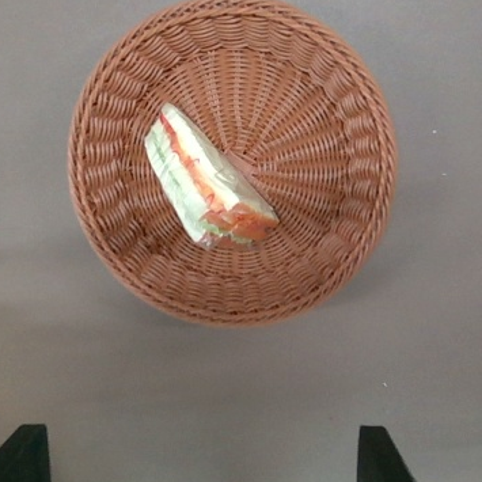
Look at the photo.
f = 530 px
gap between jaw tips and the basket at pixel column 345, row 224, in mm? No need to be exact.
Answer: 369
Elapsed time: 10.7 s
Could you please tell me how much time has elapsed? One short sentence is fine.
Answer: The elapsed time is 10.7 seconds.
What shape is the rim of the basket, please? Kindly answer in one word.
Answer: Round
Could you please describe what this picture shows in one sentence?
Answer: A brown woven basket holding what looks like a wrapped sandwich sits on a plain grey surface, with the dark tips of a gripper visible at the bottom corners.
